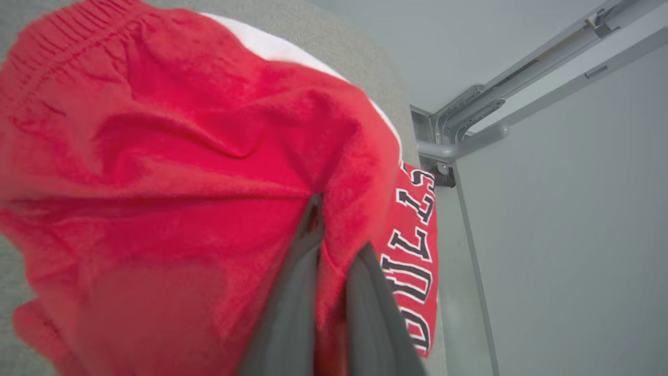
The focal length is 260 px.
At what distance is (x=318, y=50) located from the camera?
0.843 feet

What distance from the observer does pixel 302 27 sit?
26.2 centimetres

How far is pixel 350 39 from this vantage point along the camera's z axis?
0.974 ft

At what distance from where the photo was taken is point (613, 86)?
1.431ft

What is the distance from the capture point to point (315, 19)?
11.05 inches

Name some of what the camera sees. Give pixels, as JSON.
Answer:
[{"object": "jersey", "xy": [415, 261]}]

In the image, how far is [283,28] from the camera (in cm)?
24.6
